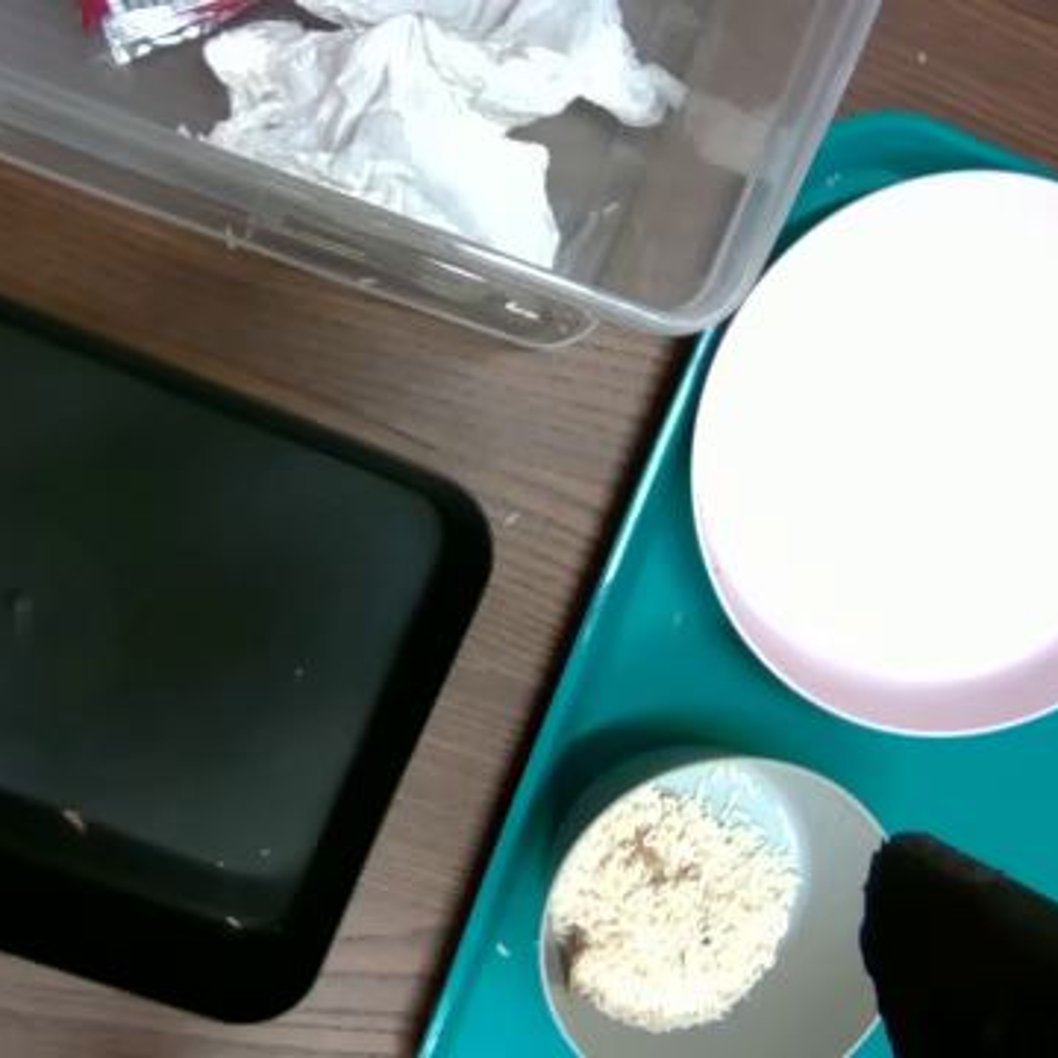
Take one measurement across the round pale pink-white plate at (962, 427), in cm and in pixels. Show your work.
Physical size ≈ 18.7 cm
Opposite edges: (961, 174), (961, 733)
Size in pixels = 733 − 174 = 559 px
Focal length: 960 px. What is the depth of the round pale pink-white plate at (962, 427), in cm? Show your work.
Depth = focal length × physical size ÷ size in pixels = 960 × 18.7 ÷ 559 = 32.1 cm
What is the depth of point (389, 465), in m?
0.308
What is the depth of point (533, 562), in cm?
33.1
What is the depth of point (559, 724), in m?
0.334
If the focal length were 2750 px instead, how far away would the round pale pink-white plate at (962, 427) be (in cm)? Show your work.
Depth = focal length × physical size ÷ size in pixels = 2750 × 18.7 ÷ 559 = 92.0 cm
